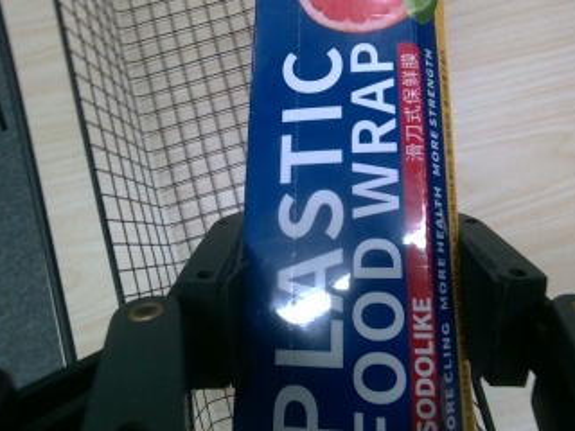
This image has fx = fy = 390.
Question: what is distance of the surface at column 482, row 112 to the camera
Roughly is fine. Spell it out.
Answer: Twenty-five centimetres

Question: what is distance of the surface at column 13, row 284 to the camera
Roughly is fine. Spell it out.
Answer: Ninety-two centimetres

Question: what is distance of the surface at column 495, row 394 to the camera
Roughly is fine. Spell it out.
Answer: Twenty-three centimetres

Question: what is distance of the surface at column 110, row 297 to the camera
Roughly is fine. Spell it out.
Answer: Twenty-six centimetres

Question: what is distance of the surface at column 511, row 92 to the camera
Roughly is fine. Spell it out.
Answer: Twenty-five centimetres

